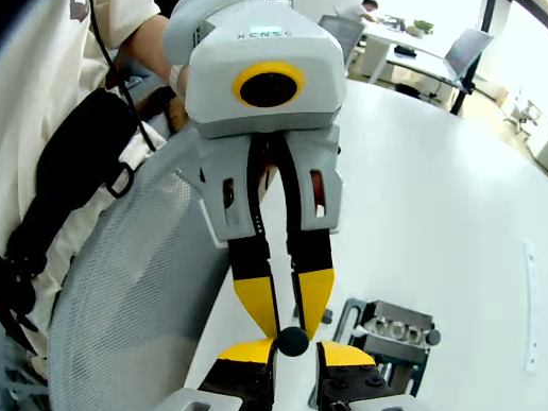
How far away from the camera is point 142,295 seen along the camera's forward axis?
235 mm

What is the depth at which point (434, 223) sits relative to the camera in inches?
12.35

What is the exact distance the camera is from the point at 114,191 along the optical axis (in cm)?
19.4

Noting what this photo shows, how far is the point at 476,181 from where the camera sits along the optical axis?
0.37 meters

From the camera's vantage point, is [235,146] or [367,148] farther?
[367,148]

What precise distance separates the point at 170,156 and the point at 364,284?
0.986 feet

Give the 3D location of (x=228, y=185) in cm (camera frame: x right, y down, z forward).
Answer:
(-2.6, -1.2, 12.6)

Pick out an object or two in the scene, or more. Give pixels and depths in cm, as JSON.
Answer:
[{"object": "vise", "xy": [393, 334], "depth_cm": 18.8}]

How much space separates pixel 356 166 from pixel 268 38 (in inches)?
14.46

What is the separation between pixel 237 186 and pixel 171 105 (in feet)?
5.21

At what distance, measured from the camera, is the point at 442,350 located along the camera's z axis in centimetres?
19.7

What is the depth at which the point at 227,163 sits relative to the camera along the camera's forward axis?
0.406 ft

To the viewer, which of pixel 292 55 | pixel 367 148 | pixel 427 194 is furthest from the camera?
pixel 367 148

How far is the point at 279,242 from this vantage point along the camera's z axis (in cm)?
31.9

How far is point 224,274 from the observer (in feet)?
1.08

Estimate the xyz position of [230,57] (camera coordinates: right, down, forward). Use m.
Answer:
(-0.016, -0.053, 0.066)

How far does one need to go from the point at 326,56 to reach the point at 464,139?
66.5cm

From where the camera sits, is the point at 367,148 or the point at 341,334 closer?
the point at 341,334
